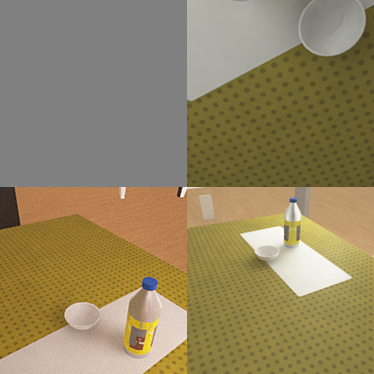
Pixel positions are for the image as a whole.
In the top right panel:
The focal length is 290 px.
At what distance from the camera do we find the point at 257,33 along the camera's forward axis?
0.458 metres

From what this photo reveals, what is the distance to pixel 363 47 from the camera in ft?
1.602

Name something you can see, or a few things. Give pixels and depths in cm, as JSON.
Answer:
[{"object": "bowl", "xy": [332, 23], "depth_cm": 45.7}]

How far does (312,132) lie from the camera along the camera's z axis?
578mm

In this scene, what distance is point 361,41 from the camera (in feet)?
1.583

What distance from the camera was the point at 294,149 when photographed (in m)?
0.598

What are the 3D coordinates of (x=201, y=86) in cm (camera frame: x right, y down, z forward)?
(-14.0, -1.2, 50.0)

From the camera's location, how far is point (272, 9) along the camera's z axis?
44.0 centimetres

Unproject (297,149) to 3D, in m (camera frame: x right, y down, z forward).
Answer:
(0.035, 0.116, 0.600)

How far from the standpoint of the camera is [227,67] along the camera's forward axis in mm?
485

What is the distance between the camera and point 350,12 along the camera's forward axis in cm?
44.2
